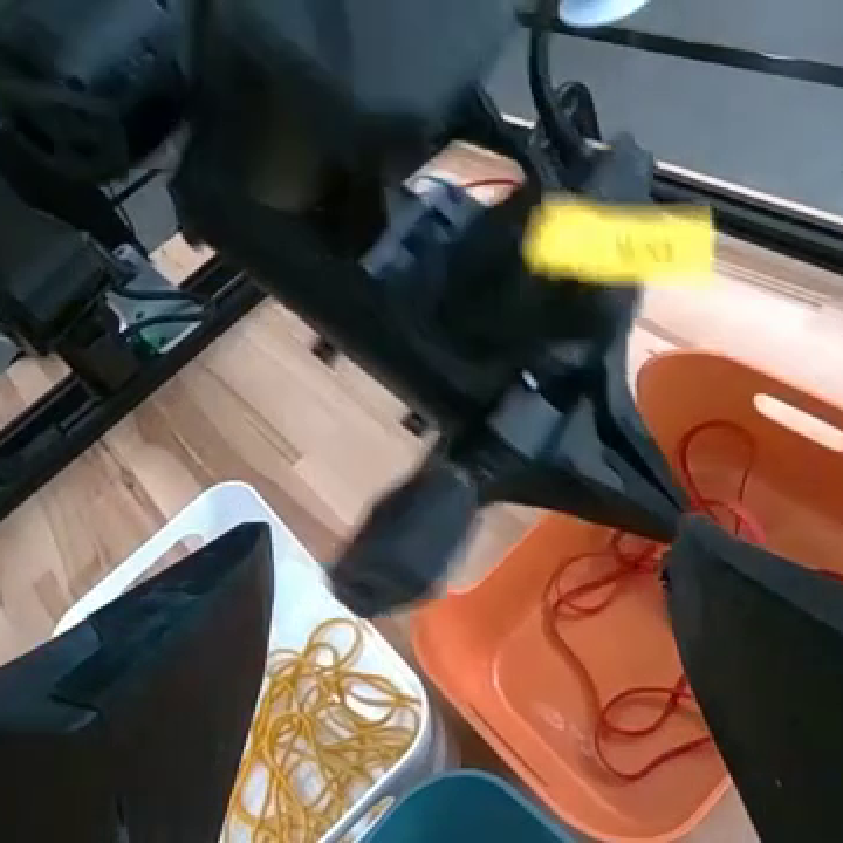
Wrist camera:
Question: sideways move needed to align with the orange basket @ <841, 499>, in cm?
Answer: For the orange basket @ <841, 499>: 19.5 cm to the right.

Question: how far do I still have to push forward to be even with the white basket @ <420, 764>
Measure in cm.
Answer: About 14.6 cm.

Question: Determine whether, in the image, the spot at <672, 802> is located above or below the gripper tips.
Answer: In the image, the spot at <672, 802> is below the gripper tips.

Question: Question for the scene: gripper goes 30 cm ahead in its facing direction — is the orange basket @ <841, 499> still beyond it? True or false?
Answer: false

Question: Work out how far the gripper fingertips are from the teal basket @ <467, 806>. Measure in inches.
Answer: Estimated at 9.3 in.

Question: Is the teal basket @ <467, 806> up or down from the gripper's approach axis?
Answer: In the gripper's frame, the vertical direction toward the teal basket @ <467, 806> is down.

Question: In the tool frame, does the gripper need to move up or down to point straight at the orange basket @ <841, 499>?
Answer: To aim directly at the orange basket @ <841, 499>, the end effector must shift, in its own frame, down.

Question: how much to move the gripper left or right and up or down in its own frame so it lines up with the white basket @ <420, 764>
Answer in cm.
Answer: To center the white basket @ <420, 764> on the tool axis, the gripper moves 0.6 cm to the left and 18.5 cm down.

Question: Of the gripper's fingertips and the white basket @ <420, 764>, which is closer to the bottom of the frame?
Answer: The white basket @ <420, 764> is closer to the bottom edge than the gripper's fingertips.

